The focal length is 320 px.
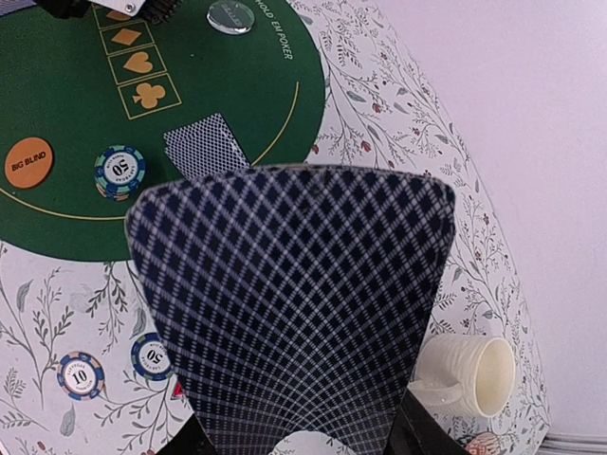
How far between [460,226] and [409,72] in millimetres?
268

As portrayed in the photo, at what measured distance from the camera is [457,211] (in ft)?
1.43

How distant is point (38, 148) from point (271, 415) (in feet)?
0.95

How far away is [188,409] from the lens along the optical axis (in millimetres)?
224

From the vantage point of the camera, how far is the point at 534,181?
41.4 centimetres

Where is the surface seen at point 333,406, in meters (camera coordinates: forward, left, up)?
(0.075, -0.007, -0.047)

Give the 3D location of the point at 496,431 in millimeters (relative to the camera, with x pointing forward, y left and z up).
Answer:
(374, -300, -324)

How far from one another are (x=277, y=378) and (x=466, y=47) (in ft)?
1.80

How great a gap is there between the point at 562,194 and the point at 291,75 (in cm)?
42.8

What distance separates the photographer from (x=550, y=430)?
46.0 centimetres

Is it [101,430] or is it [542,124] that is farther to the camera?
[542,124]

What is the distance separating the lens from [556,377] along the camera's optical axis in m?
0.45

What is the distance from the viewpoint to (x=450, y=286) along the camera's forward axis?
392 millimetres

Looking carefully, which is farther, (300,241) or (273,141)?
(273,141)

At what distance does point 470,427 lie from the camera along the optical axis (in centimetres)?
35.2

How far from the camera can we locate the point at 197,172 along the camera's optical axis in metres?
0.28

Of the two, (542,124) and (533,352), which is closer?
(542,124)
